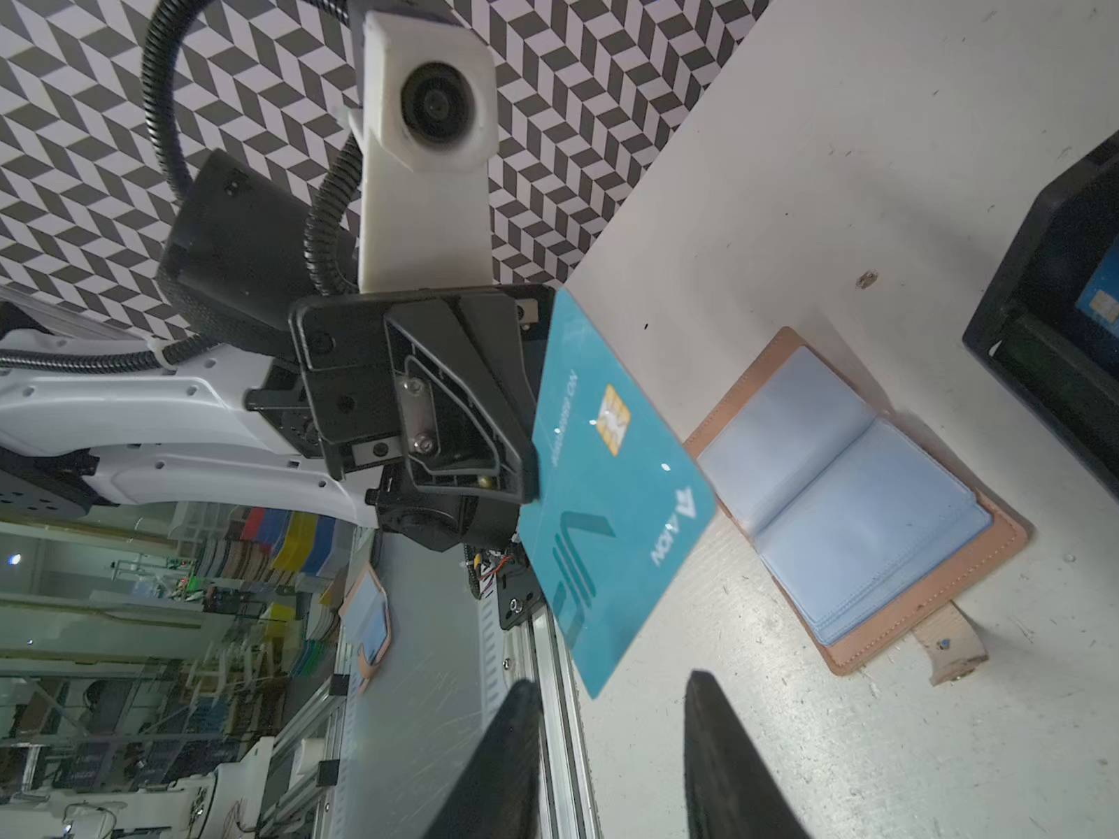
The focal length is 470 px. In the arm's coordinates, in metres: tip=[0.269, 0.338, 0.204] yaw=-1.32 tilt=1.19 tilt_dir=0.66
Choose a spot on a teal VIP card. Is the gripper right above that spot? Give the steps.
Teal VIP card: at (615, 522)
Where the gripper would land: (879, 732)
Gap right in the picture ≈ 0.019 m (measured parallel to the ground, though from here the point appears left of the landing spot)
Gap up in the picture ≈ 0.028 m
Picture right, in the arm's axes = (cos(yaw), sin(yaw)) = (cos(-1.32), sin(-1.32)) = (0.248, -0.969)
Picture up, in the arm's axes = (-sin(yaw), cos(yaw)) = (0.969, 0.248)
Move = gap right · picture right + gap up · picture up = 0.019 · (0.248, -0.969) + 0.028 · (0.969, 0.248) = (0.032, -0.011) m
New position = tip + move = (0.269, 0.338) + (0.032, -0.011) = (0.301, 0.327) m
Distance to move = √(0.032² + (-0.011)²) = 0.034 m
Lined up (within 0.02 m)? 0.034 ≥ 0.02, so no
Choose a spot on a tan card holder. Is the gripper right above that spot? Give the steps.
Tan card holder: at (1002, 540)
Where the gripper would land: (879, 732)
Gap right in the picture ≈ 0.069 m
Gap up in the picture ≈ 0.065 m
Picture right, in the arm's axes = (cos(yaw), sin(yaw)) = (cos(-1.32), sin(-1.32)) = (0.248, -0.969)
Picture up, in the arm's axes = (-sin(yaw), cos(yaw)) = (0.969, 0.248)
Move = gap right · picture right + gap up · picture up = 0.069 · (0.248, -0.969) + 0.065 · (0.969, 0.248) = (0.080, -0.051) m
New position = tip + move = (0.269, 0.338) + (0.080, -0.051) = (0.349, 0.287) m
Distance to move = √(0.080² + (-0.051)²) = 0.095 m
Lined up (within 0.02 m)? 0.095 ≥ 0.02, so no
